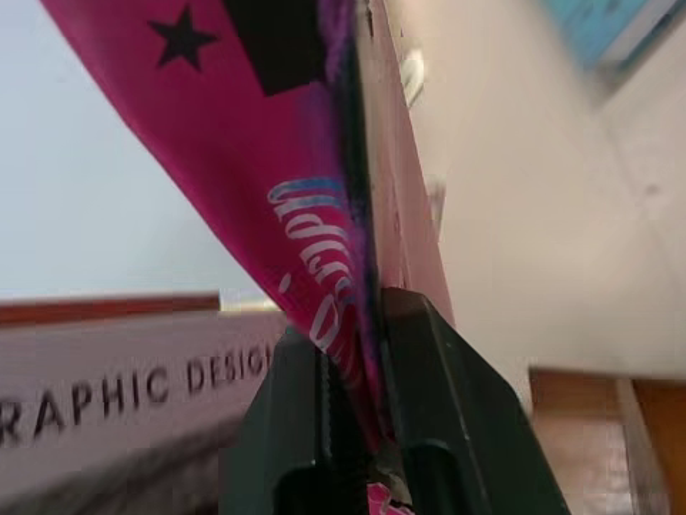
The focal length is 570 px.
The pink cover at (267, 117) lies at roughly 0.063 meters from the camera.
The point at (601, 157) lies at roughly 0.396 meters from the camera.
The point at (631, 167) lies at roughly 0.375 meters from the camera.
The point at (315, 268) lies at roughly 0.064 meters from the camera.
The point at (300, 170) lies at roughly 0.063 meters from the camera.
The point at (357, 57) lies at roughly 0.065 meters from the camera.
